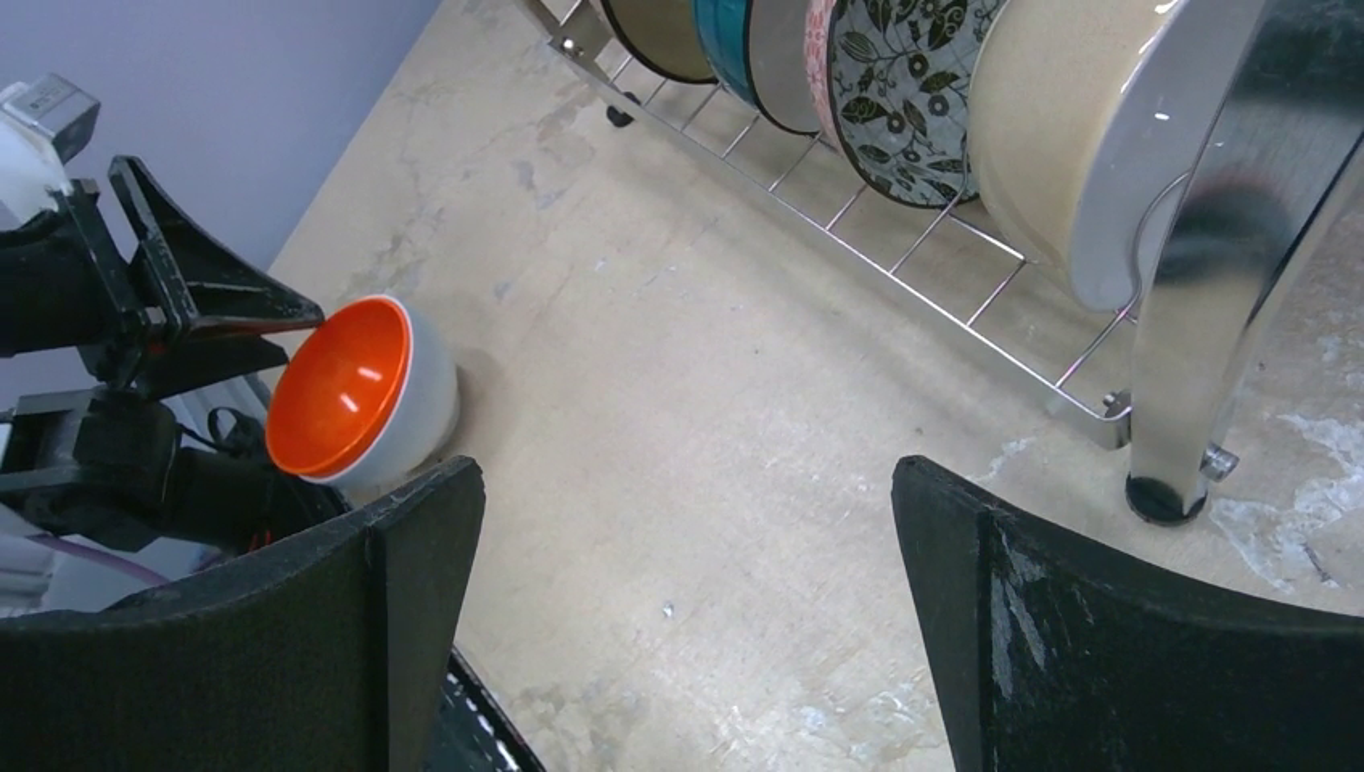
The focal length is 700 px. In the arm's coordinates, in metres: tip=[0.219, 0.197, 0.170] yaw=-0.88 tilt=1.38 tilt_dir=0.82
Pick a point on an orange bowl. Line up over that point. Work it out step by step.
Orange bowl: pixel (333, 401)
Where the gripper would land: (906, 586)
Error right in the picture ≈ -0.329 m
Error up in the picture ≈ 0.136 m
Picture right, in the arm's axes = (cos(yaw), sin(yaw)) = (cos(-0.88), sin(-0.88)) = (0.637, -0.771)
Picture up, in the arm's axes = (-sin(yaw), cos(yaw)) = (0.771, 0.637)
Move = error right * picture right + error up * picture up = -0.329 * (0.637, -0.771) + 0.136 * (0.771, 0.637) = (-0.105, 0.340) m
Target = tip + move = (0.219, 0.197) + (-0.105, 0.340) = (0.114, 0.537) m
Length of the move = sqrt((-0.105)^2 + 0.340^2) = 0.356 m
Lined up before moving (within 0.02 m)? 0.356 >= 0.02, so no
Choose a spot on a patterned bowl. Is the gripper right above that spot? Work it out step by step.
Patterned bowl: pixel (906, 103)
Where the gripper would land: (906, 586)
Error right in the picture ≈ 0.041 m
Error up in the picture ≈ 0.179 m
Picture right, in the arm's axes = (cos(yaw), sin(yaw)) = (cos(-0.88), sin(-0.88)) = (0.637, -0.771)
Picture up, in the arm's axes = (-sin(yaw), cos(yaw)) = (0.771, 0.637)
Move = error right * picture right + error up * picture up = 0.041 * (0.637, -0.771) + 0.179 * (0.771, 0.637) = (0.164, 0.082) m
Target = tip + move = (0.219, 0.197) + (0.164, 0.082) = (0.383, 0.279) m
Length of the move = sqrt(0.164^2 + 0.082^2) = 0.183 m
Lined up (within 0.02 m)? 0.183 >= 0.02, so no
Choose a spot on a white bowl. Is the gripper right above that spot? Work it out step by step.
White bowl: pixel (423, 418)
Where the gripper would land: (906, 586)
Error right in the picture ≈ -0.242 m
Error up in the picture ≈ 0.106 m
Picture right, in the arm's axes = (cos(yaw), sin(yaw)) = (cos(-0.88), sin(-0.88)) = (0.637, -0.771)
Picture up, in the arm's axes = (-sin(yaw), cos(yaw)) = (0.771, 0.637)
Move = error right * picture right + error up * picture up = -0.242 * (0.637, -0.771) + 0.106 * (0.771, 0.637) = (-0.072, 0.254) m
Target = tip + move = (0.219, 0.197) + (-0.072, 0.254) = (0.147, 0.451) m
Length of the move = sqrt((-0.072)^2 + 0.254^2) = 0.264 m
Lined up (within 0.02 m)? 0.264 >= 0.02, so no
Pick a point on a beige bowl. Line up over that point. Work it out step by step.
Beige bowl: pixel (1101, 81)
Where the gripper would land: (906, 586)
Error right in the picture ≈ 0.095 m
Error up in the picture ≈ 0.079 m
Picture right, in the arm's axes = (cos(yaw), sin(yaw)) = (cos(-0.88), sin(-0.88)) = (0.637, -0.771)
Picture up, in the arm's axes = (-sin(yaw), cos(yaw)) = (0.771, 0.637)
Move = error right * picture right + error up * picture up = 0.095 * (0.637, -0.771) + 0.079 * (0.771, 0.637) = (0.121, -0.023) m
Target = tip + move = (0.219, 0.197) + (0.121, -0.023) = (0.340, 0.174) m
Length of the move = sqrt(0.121^2 + (-0.023)^2) = 0.123 m
Lined up before moving (within 0.02 m)? 0.123 >= 0.02, so no
